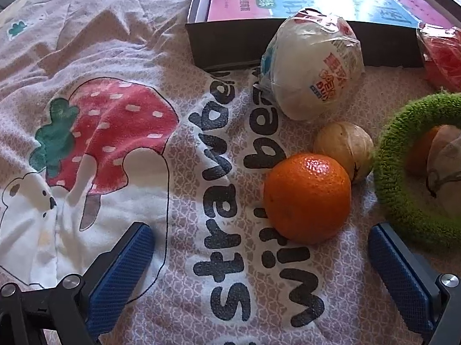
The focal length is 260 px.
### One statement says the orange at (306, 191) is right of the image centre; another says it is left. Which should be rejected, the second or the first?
the second

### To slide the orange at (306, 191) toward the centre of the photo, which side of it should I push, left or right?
right

